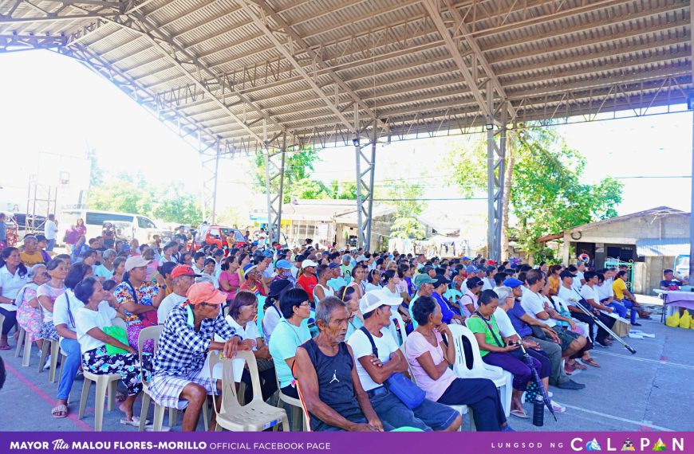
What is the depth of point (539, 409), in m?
3.527
